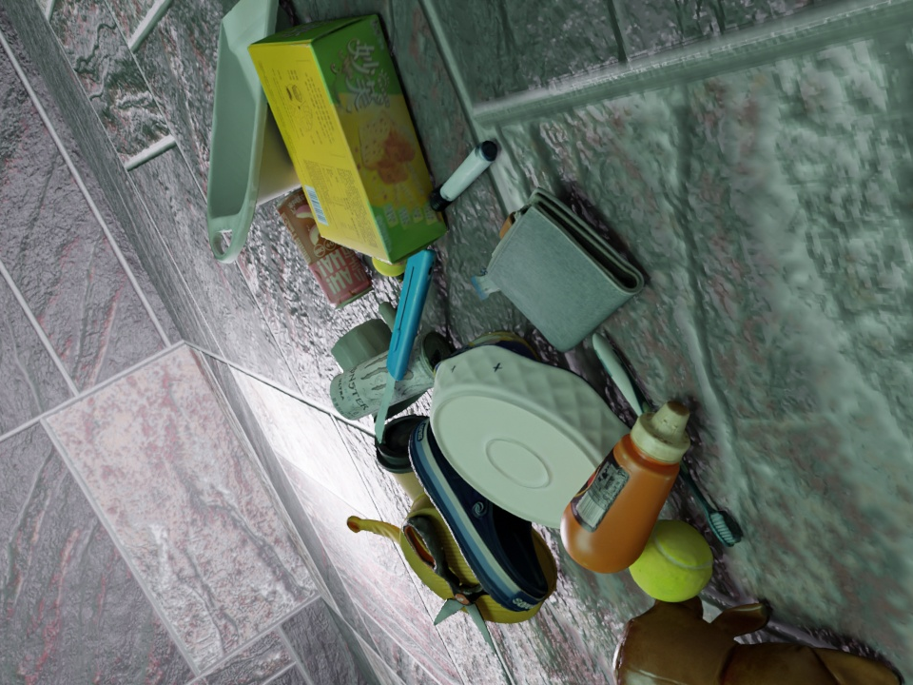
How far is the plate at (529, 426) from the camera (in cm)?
76.4
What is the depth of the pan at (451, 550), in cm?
111.3
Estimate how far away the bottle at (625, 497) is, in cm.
65.4
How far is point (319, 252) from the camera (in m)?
1.018
